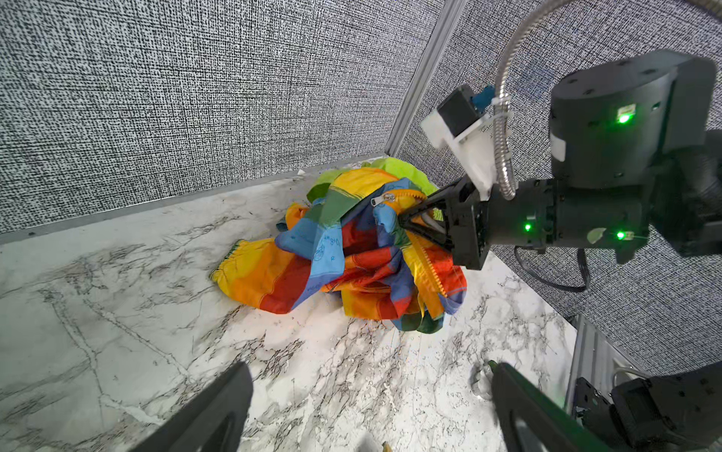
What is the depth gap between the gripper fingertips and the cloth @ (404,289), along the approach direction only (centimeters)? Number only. 18.3
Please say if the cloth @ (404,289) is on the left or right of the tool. right
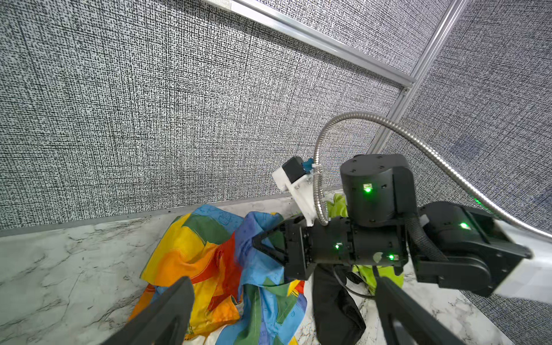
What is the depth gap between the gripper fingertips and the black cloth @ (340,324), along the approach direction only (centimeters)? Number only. 17.4
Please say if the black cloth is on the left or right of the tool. right
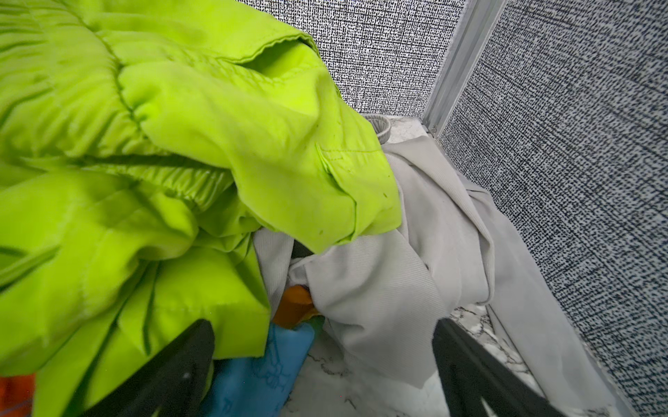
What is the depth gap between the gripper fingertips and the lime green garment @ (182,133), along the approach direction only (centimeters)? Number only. 1.2
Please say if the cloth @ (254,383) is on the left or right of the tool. left
